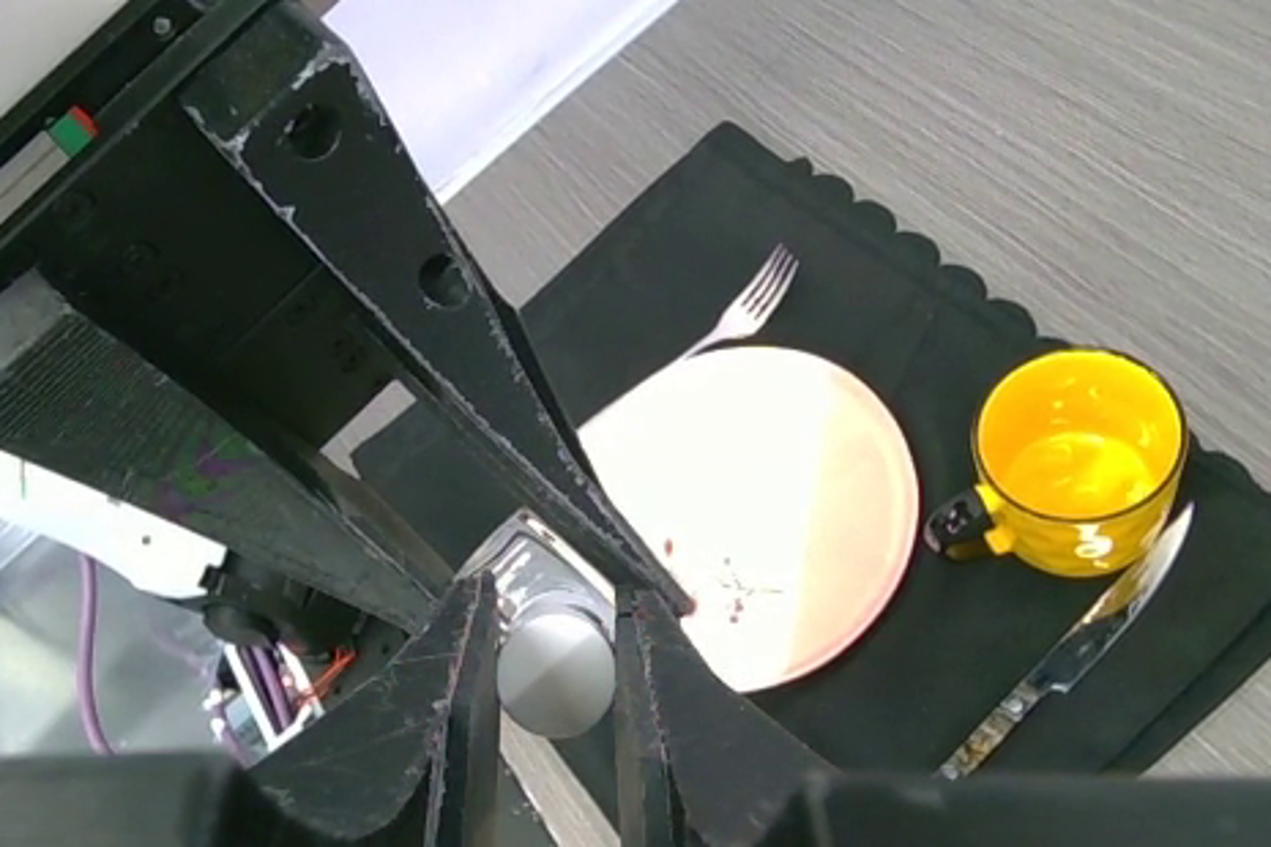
If a hook dragged the yellow mug horizontally until it reached the nearer side edge of the picture, would it move left or right?

Right.

To tow the yellow mug further from the centre of the photo, which side of it should the rope be tied to, left or right?

Right.

